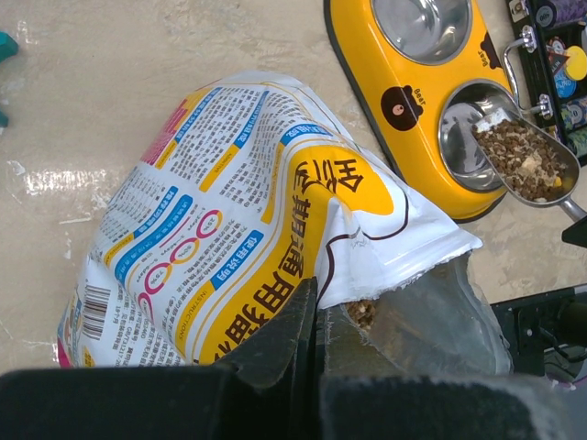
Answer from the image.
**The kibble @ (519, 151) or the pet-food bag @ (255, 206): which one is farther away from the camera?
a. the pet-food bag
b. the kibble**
b

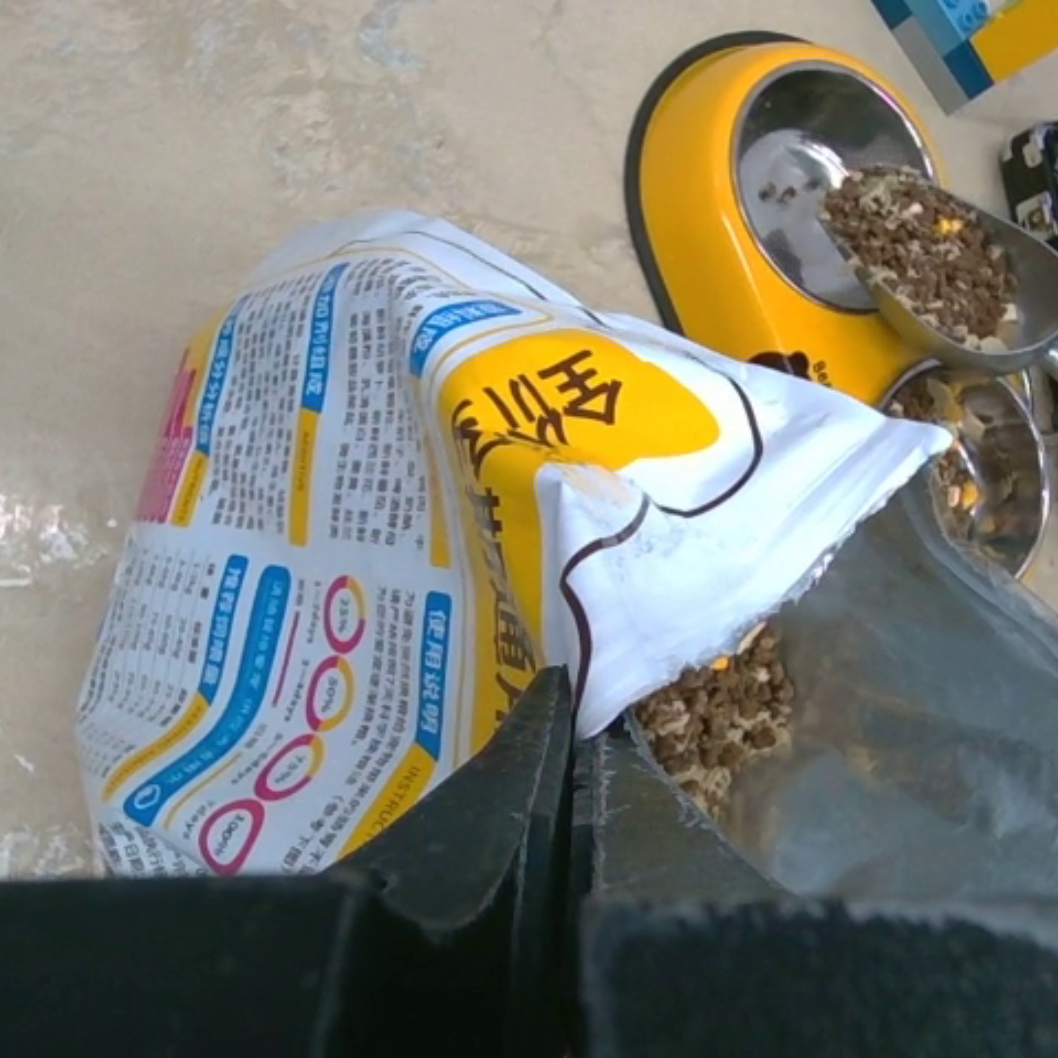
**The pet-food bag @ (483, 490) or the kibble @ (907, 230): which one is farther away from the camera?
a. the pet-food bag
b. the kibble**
b

